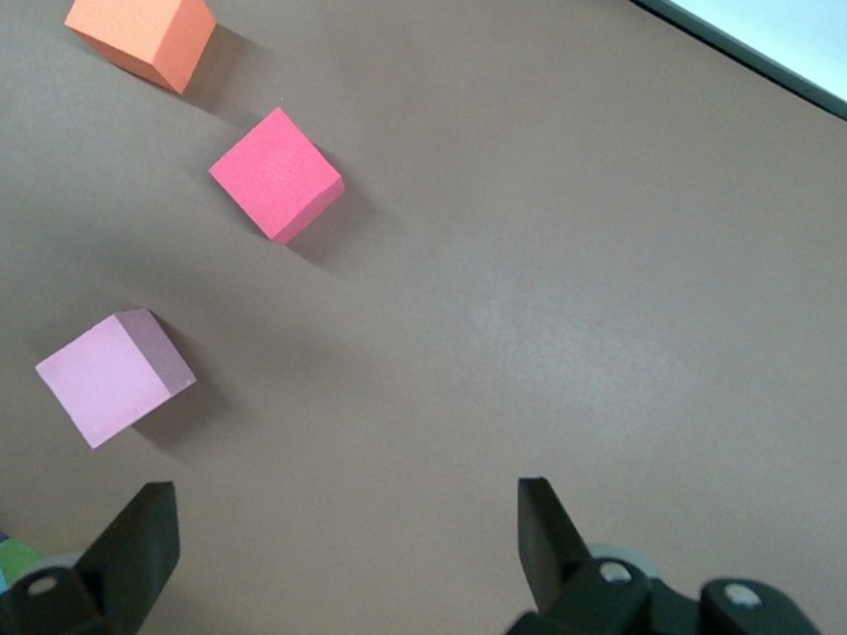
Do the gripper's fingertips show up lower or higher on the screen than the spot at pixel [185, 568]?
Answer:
Higher
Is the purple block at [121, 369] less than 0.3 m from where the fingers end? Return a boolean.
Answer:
True
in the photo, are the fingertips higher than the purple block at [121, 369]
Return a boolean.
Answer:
False
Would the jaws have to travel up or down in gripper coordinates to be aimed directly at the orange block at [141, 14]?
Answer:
Up
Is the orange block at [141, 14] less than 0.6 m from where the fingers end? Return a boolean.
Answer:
True
